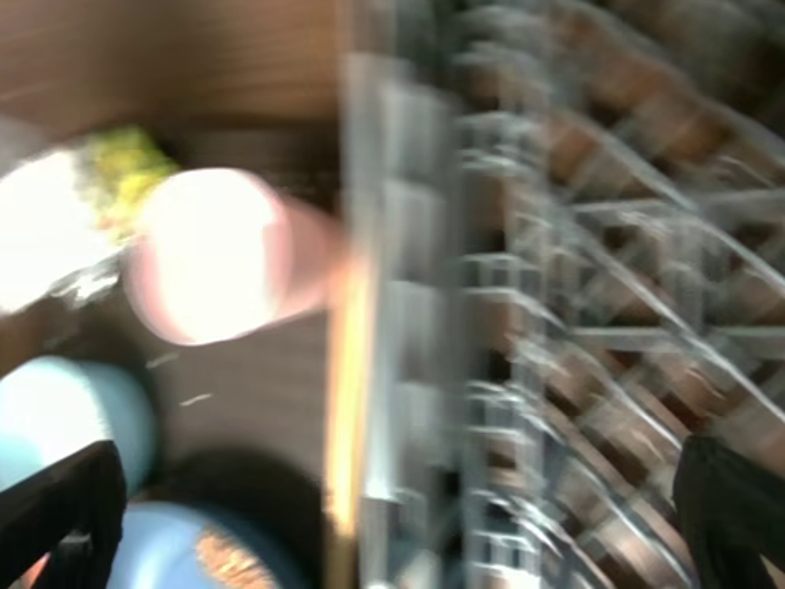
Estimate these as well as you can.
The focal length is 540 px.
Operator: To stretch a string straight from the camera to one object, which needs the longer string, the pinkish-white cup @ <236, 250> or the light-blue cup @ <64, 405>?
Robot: the light-blue cup
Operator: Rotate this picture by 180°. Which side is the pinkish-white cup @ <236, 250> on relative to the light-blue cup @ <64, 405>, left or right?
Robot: left
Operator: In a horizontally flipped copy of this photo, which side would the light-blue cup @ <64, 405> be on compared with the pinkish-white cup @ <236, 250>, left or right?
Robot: right
